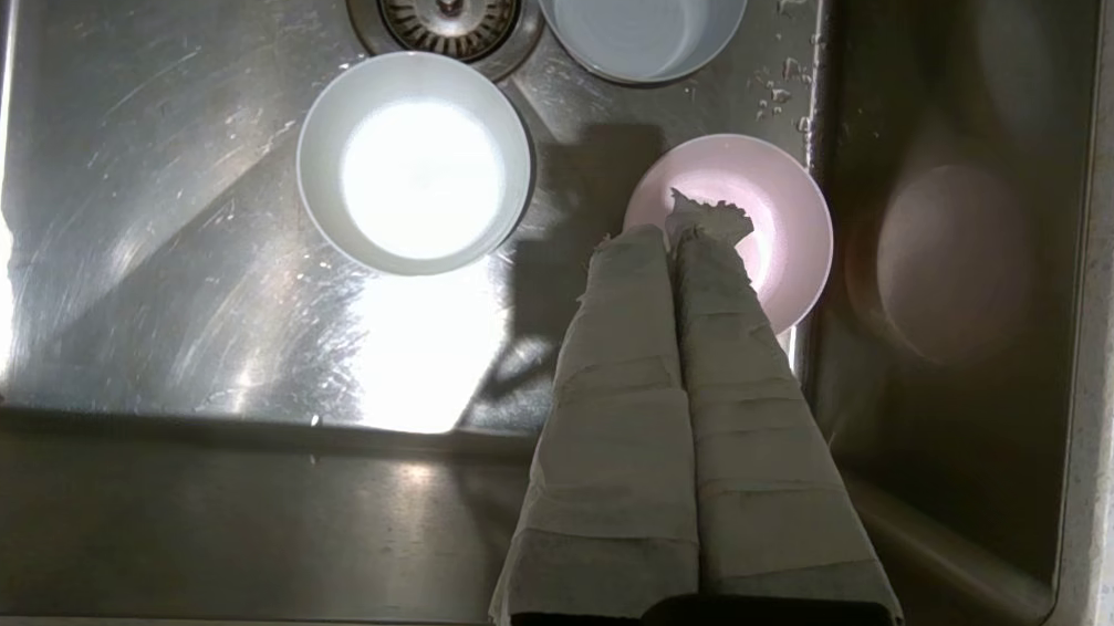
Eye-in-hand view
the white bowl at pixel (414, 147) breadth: 12.7 cm
